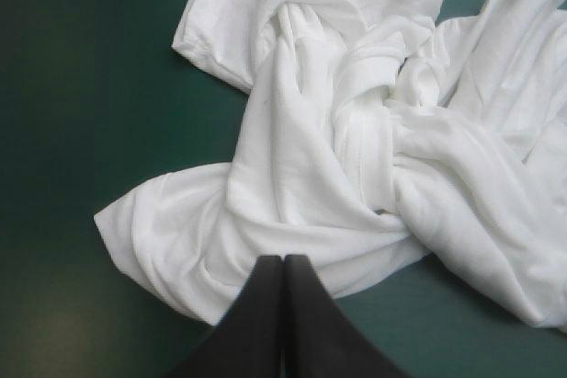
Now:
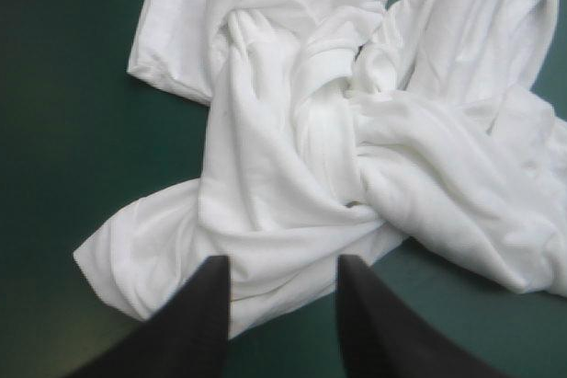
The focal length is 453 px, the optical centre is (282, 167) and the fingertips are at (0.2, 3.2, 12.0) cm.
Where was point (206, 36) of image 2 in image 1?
[255, 24]
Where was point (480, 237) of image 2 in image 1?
[503, 265]
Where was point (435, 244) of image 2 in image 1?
[457, 264]
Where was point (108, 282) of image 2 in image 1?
[126, 251]
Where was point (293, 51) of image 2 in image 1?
[340, 52]
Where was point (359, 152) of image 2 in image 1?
[395, 162]
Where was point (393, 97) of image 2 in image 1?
[434, 113]
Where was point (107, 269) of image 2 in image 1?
[126, 237]
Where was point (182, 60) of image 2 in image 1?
[227, 43]
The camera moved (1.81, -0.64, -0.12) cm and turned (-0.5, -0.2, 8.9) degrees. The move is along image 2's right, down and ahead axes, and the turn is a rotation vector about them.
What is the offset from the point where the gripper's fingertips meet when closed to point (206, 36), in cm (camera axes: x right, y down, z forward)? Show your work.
Same point in image 1: (255, 24)
Lens distortion: small
Without the rotation = (255, 24) rotated by (0.5, 0.2, -8.9) degrees = (234, 25)
Shift in x = 234 - 206 = 28 px
Pixels from centre = 234 - 282 = -48 px
Depth = (focal length * move right - pixels from centre * move ahead) / shift = (453 * 1.81 - (-48) * (-0.12)) / 28 = (819.93 - 5.76) / 28 = 814.17 / 28 = 29.1 cm
Right of the camera = (x - centre x) * depth / focal length = (206 - 282) * 29.1 / 453 = -4.9 cm
Down from the camera = (y - centre y) * depth / focal length = (36 - 167) * 29.1 / 453 = -8.4 cm
Offset = (right, down, depth) - fingertips = (-4.9, -8.4, 29.1) - (0.2, 3.2, 12.0) = (-5.1, -11.6, 17.1) cm
If I closed now, would that point be between the fingertips? no
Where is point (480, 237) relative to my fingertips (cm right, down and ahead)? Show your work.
Same point in image 1: (503, 265)
Lens distortion: small
Without the rotation = (503, 265) rotated by (0.5, 0.2, -8.9) degrees = (517, 226)
Shift in x = 517 - 480 = 37 px
Pixels from centre = 517 - 282 = 235 px
Depth = (focal length * move right - pixels from centre * move ahead) / shift = (453 * 1.81 - 235 * (-0.12)) / 37 = (819.93 - (-28.2)) / 37 = 848.13 / 37 = 22.9 cm
Right of the camera = (x - centre x) * depth / focal length = (480 - 282) * 22.9 / 453 = 10.0 cm
Down from the camera = (y - centre y) * depth / focal length = (237 - 167) * 22.9 / 453 = 3.5 cm
Offset = (right, down, depth) - fingertips = (10.0, 3.5, 22.9) - (0.2, 3.2, 12.0) = (9.8, 0.3, 10.9) cm
If I closed now, would that point be between the fingertips? no
